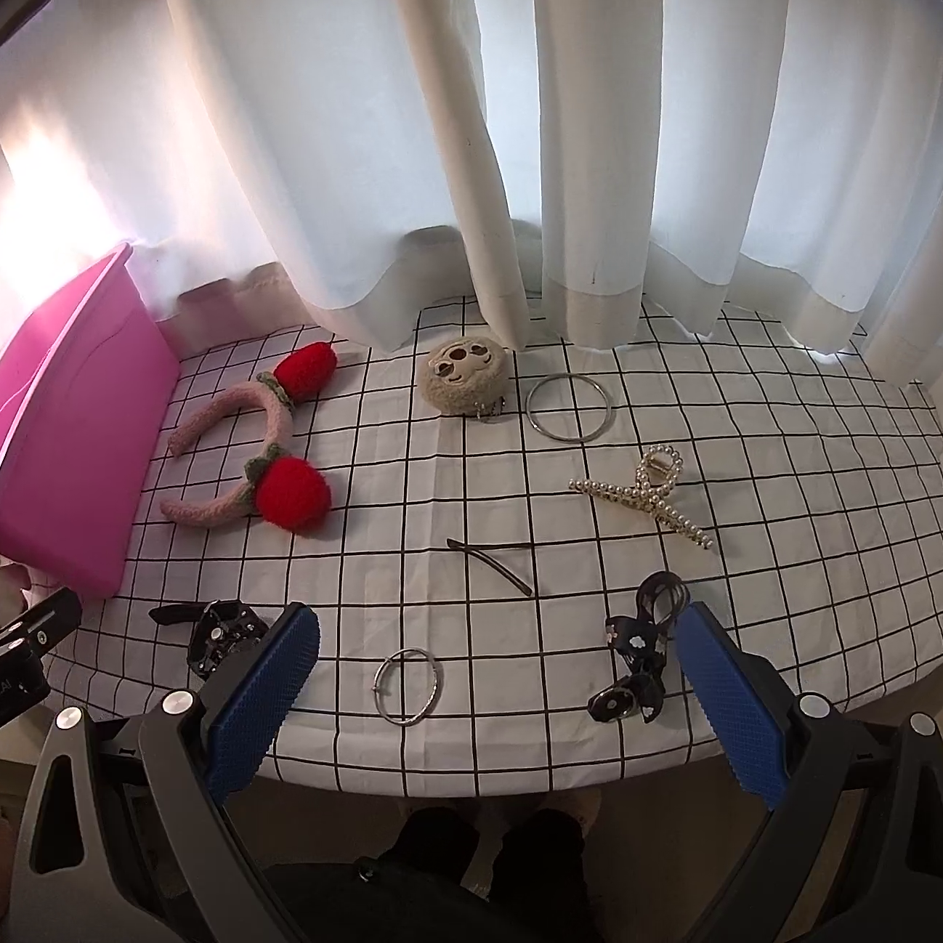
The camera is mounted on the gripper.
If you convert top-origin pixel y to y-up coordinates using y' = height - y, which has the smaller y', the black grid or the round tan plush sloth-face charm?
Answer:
The black grid
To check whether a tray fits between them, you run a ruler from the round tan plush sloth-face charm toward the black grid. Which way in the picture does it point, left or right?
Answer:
Right
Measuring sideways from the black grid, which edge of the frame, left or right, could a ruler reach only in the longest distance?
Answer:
Left
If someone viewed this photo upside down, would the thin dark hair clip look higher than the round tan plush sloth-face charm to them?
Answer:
Yes
